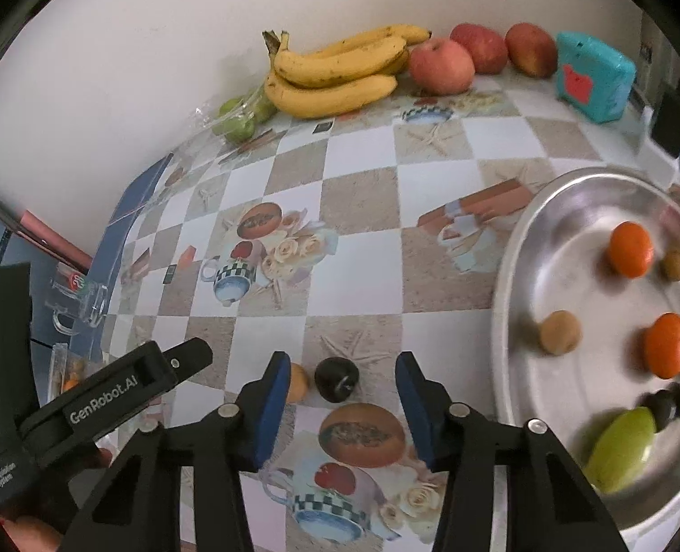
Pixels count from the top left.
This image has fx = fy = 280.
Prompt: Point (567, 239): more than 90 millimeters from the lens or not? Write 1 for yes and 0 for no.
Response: 1

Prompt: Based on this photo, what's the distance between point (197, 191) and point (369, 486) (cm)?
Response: 37.1 centimeters

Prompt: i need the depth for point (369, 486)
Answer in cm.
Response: 12.4 centimeters

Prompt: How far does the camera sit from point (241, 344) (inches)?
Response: 7.9 inches

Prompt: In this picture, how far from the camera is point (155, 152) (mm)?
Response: 488 millimeters

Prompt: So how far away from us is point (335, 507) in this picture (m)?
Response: 0.123 meters

